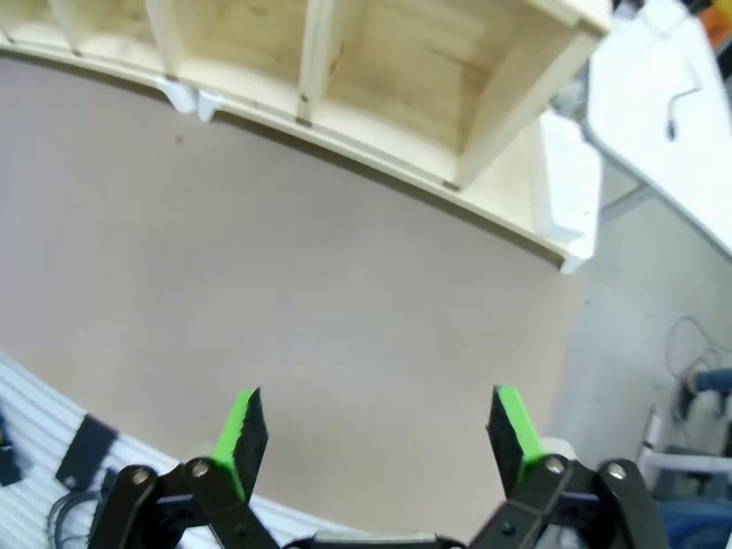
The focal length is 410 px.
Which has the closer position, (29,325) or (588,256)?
(29,325)

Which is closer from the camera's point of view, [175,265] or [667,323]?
[175,265]

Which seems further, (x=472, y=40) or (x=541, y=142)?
(x=541, y=142)

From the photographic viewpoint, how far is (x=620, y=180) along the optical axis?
1.791 metres

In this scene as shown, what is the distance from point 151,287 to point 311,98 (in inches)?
11.14

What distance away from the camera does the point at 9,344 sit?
15.18 inches

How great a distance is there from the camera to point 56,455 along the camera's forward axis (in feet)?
1.552

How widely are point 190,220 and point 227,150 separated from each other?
0.106m

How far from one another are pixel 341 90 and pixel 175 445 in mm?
459

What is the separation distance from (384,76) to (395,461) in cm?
47.5

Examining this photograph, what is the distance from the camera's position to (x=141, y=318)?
17.06 inches

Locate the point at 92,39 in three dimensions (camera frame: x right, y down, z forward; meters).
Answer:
(-0.396, -0.353, 0.429)

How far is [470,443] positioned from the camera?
476mm

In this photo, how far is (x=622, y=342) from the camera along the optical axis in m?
1.608

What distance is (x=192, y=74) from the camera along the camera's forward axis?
1.448ft

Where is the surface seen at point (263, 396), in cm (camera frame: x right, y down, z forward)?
(-11.5, 12.5, 44.3)

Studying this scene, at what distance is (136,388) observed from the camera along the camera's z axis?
1.358 ft
